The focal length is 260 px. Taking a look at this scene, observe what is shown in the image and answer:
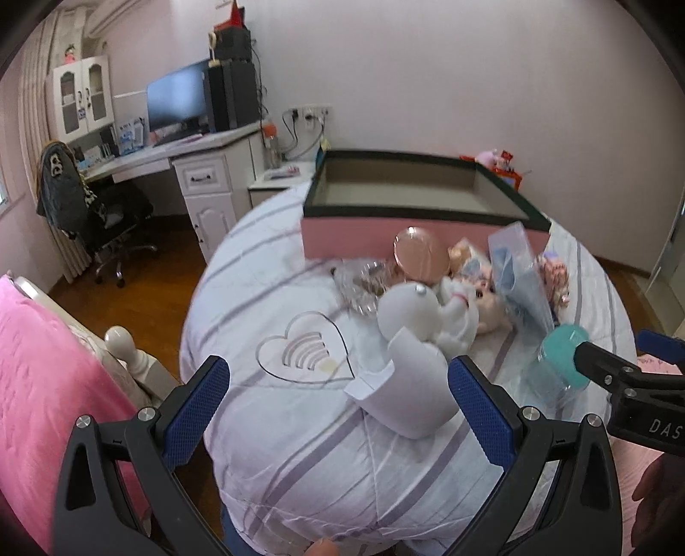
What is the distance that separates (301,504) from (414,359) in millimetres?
112

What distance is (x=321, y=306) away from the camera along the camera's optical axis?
0.702ft

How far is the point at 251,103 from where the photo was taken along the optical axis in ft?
3.649

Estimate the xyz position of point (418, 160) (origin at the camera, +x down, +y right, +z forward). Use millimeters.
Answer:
(-210, 143, 407)

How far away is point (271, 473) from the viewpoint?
0.125m

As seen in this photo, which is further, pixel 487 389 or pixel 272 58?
pixel 272 58

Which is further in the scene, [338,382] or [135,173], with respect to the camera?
[135,173]

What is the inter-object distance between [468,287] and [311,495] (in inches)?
6.63

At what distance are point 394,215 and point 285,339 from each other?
0.478 ft

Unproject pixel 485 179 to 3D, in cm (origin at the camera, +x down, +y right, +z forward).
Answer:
(-17.4, 25.4, 37.4)

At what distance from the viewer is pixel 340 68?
1.063 m

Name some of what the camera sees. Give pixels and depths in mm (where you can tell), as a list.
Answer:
- quilt [300, 449]: 130 mm
- monitor [180, 99]: 1078 mm
- round pink mirror [422, 257]
- pink blanket [39, 385]
- white plush toy [454, 317]: 156 mm
- teal egg-shaped case [561, 364]

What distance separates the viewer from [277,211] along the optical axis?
0.350 metres

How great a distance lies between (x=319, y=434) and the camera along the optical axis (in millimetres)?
137

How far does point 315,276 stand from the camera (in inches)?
9.59

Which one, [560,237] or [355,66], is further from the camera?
[355,66]

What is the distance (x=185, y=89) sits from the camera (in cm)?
104.0

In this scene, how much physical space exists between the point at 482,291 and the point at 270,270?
0.191 m
